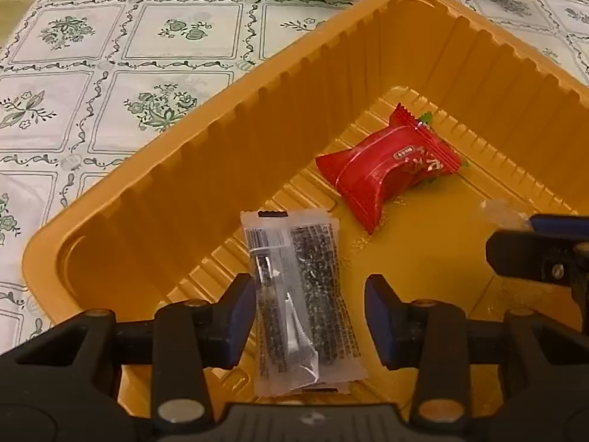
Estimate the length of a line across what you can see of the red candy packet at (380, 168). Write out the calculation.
Real size ≈ 6.4 cm
Opposite edges: (341, 198), (433, 130)
Apparent size = √((433 - 341)² + (198 - 130)²) = 114 px
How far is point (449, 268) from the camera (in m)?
0.224
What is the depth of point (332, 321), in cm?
18.4
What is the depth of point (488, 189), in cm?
25.6
